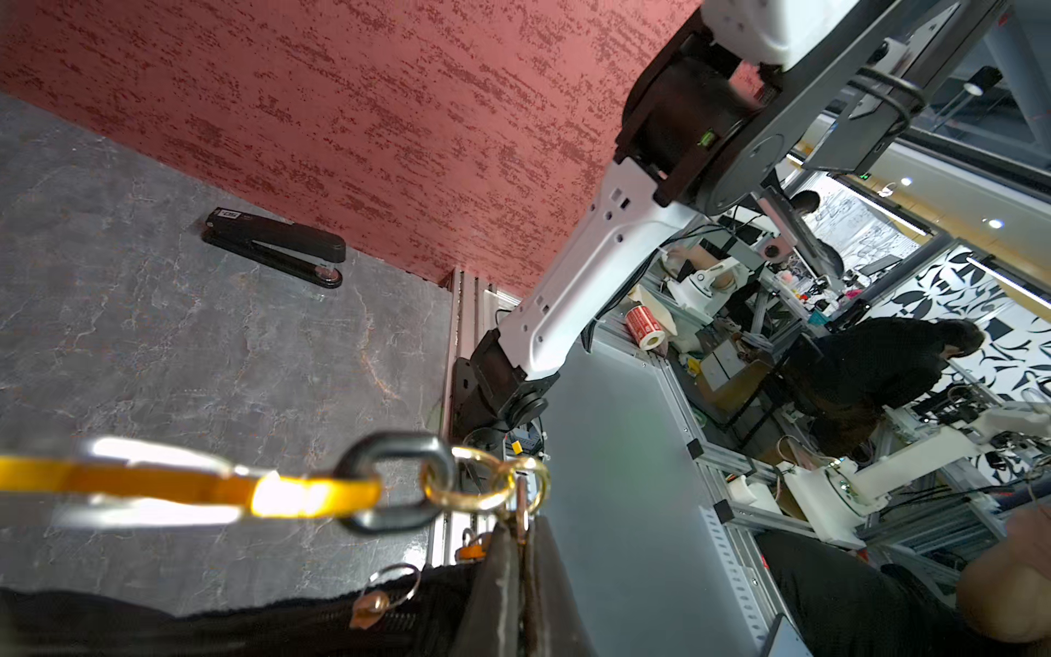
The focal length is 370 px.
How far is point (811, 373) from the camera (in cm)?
211.5
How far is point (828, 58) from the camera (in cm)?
19.5
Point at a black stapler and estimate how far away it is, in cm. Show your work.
Location: (246, 234)
Edges: (269, 266), (283, 222)
Size in the image = √((283 - 269)² + (266 - 222)²) = 46 px
True size ≈ 5.4 cm
Depth = focal length · true size / size in the image = 370 · 5.4 / 46 = 43.4 cm
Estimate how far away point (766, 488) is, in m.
0.790
